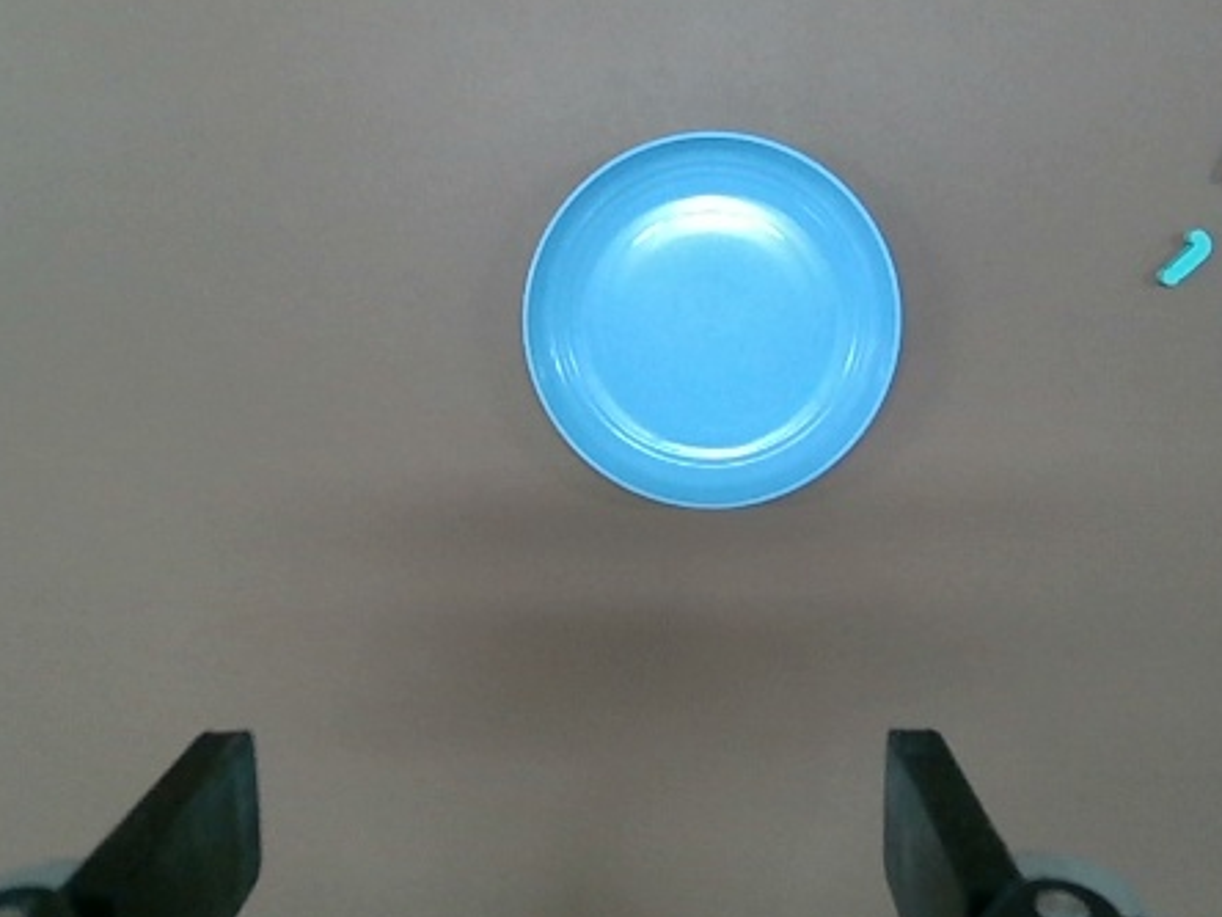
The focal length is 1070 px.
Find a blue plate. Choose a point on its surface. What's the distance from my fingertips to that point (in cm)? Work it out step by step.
Where the fingertips would meet: at (574, 754), depth ≈ 16.4 cm
Blue plate: at (714, 315), depth ≈ 57.4 cm
Forward = object depth - fingertip depth = 57.4 - 16.4 = 41.0 cm
Right of the fingertips ≈ 4.9 cm
Down from the fingertips ≈ -8.1 cm
Total distance = √(forward² + right² + down²) = √(41.0² + 4.9² + (-8.1)²) = 42.1 cm
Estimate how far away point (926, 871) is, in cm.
12.8
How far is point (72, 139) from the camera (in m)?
0.587
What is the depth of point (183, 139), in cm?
58.5
